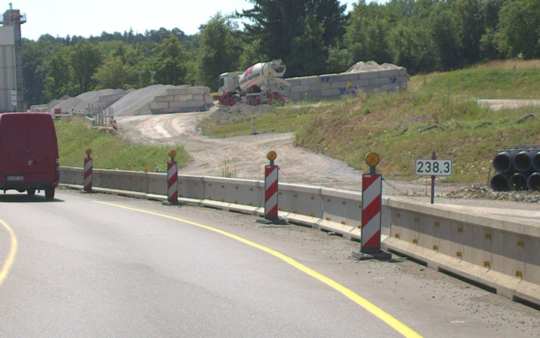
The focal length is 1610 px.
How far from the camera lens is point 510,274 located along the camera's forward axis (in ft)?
56.6

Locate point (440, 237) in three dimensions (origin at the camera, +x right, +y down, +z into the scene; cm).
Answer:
(226, 90, 2143)

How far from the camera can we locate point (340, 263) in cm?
2121

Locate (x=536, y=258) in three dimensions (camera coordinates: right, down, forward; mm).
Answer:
(2684, 893, 16327)

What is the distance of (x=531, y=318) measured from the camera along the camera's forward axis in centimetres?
1454

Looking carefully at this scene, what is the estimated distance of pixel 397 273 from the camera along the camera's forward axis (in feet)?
64.4

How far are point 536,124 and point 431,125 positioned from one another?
10.0 meters

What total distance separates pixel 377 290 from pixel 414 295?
638 millimetres

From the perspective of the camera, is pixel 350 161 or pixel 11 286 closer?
pixel 11 286

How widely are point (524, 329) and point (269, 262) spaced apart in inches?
322

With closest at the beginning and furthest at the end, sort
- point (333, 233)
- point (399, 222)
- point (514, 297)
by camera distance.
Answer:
point (514, 297) → point (399, 222) → point (333, 233)

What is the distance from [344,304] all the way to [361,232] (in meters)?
11.5

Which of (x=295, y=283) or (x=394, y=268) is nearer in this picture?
(x=295, y=283)

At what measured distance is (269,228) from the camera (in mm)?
29632

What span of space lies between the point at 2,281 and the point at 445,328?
632 centimetres

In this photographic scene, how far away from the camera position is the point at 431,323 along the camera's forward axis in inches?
555

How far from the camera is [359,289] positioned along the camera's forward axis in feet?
57.1

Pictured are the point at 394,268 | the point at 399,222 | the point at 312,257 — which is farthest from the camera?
the point at 399,222

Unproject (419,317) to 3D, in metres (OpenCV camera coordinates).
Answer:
(1.34, 1.32, 14.50)

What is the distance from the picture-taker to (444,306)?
15.6 meters

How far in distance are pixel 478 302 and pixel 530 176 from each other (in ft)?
149

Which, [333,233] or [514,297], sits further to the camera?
[333,233]

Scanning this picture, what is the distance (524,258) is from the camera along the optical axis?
1672cm
